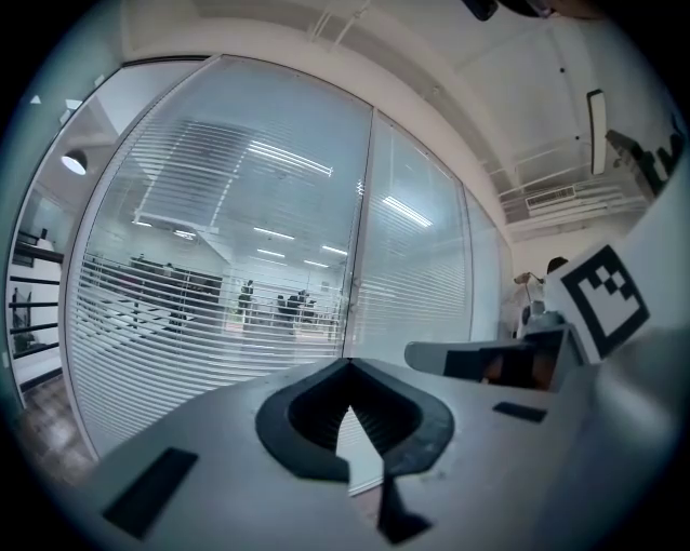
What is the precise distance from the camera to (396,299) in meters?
0.717

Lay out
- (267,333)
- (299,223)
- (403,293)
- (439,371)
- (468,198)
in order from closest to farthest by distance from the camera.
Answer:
1. (439,371)
2. (267,333)
3. (299,223)
4. (403,293)
5. (468,198)

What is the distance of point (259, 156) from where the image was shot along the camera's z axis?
1.625 ft

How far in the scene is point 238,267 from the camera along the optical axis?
0.453 metres

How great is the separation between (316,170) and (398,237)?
48.1cm

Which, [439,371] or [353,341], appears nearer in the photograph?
[439,371]

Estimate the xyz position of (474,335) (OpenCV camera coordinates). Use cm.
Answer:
(109.4, 50.9, 112.1)

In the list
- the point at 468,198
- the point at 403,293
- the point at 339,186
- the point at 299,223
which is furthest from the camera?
the point at 468,198

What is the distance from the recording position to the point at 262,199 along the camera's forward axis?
499mm

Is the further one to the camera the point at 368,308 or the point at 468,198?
the point at 468,198

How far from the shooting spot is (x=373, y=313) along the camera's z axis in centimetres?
65.1

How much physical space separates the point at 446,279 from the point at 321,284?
31.92 inches

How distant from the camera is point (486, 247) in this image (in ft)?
4.689

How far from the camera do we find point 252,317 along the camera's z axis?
0.457 meters

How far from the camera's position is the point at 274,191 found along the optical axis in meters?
0.519

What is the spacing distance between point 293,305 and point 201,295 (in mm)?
289

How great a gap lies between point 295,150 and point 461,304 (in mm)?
1349

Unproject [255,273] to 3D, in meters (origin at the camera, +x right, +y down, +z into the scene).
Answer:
(-0.280, -0.005, 0.476)

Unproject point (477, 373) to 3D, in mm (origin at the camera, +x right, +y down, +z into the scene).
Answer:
(91, 68, 83)

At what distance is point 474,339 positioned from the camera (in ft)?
3.664

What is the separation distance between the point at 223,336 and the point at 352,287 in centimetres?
46.4

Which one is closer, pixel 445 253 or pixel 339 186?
pixel 339 186

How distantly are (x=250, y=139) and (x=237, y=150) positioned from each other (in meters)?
0.076
